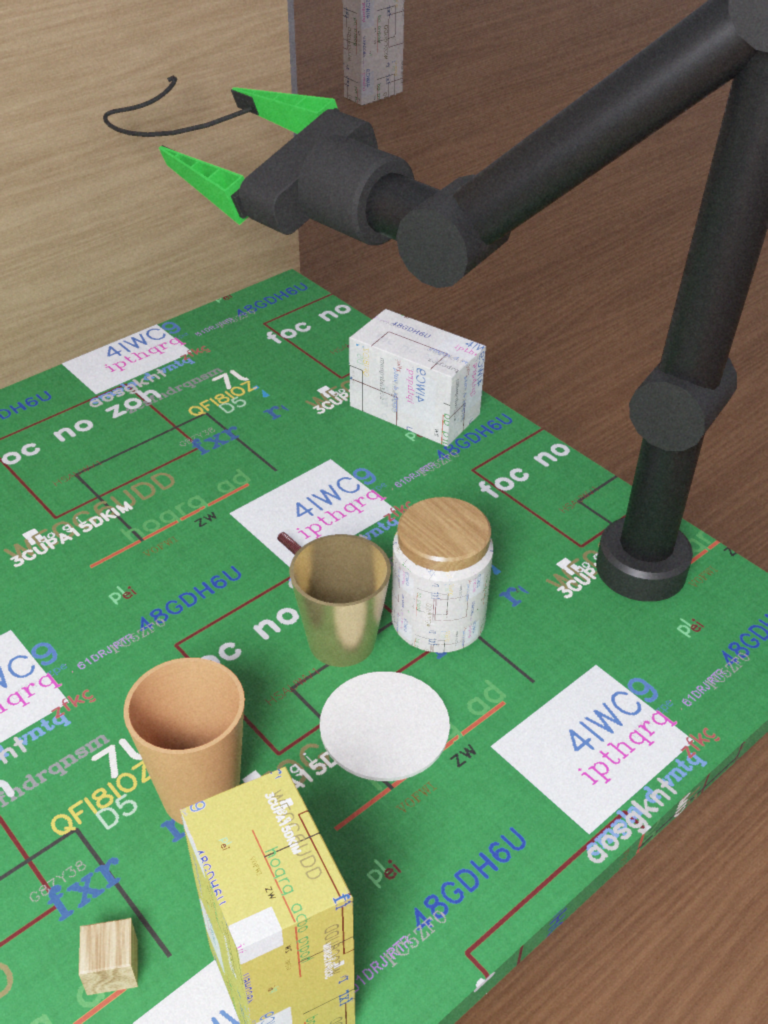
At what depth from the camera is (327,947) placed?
0.570 m

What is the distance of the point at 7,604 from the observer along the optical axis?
0.909 meters

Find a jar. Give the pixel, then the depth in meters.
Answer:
(441, 574), 0.812 meters

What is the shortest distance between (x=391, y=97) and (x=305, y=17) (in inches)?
30.57

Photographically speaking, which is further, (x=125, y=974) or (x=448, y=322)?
(x=448, y=322)

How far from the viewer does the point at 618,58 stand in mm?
3564

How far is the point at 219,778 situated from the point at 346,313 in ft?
2.206

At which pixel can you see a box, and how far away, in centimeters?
(273,904), 54.3 centimeters

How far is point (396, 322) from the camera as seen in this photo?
3.544 feet

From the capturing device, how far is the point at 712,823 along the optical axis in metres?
1.465

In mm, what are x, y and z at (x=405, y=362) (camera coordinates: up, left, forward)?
(144, -21, 1036)

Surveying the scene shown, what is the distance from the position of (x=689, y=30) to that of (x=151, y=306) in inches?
28.60

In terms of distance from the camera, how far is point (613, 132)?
0.677 m

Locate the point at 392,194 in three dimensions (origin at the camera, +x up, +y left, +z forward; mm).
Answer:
(232, -6, 787)

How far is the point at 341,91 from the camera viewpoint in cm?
333.4

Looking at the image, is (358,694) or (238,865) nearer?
(238,865)

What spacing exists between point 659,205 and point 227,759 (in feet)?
7.999

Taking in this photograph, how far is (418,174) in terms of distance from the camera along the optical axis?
114.76 inches

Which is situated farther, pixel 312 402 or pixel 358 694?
pixel 312 402
